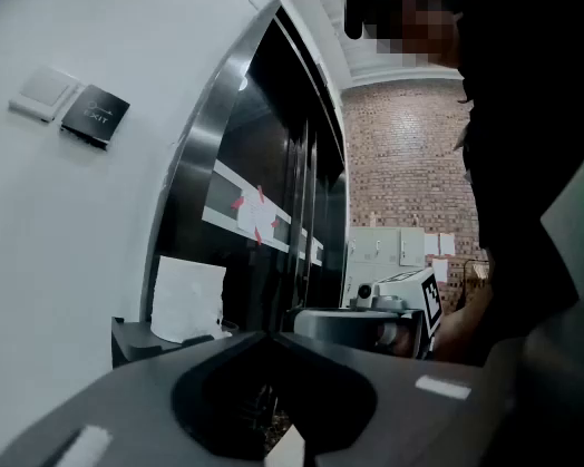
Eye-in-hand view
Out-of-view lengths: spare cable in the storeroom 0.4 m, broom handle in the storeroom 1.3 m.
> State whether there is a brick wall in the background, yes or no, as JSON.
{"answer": "yes"}
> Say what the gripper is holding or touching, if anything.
The gripper doesn't appear to be holding anything that can be clearly made out.
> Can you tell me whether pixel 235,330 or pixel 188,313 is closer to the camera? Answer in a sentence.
Between pixel 235,330 and pixel 188,313, the one more in the foreground is pixel 188,313.
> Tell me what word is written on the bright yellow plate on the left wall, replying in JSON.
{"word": "EXIT", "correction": "The plate is black, not bright yellow."}
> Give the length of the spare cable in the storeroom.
The spare cable in the storeroom is 0.4 m long.
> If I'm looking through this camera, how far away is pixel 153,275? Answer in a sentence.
By my estimate, pixel 153,275 is 192 millimeters from the camera.
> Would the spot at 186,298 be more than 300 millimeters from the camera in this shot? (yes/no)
no
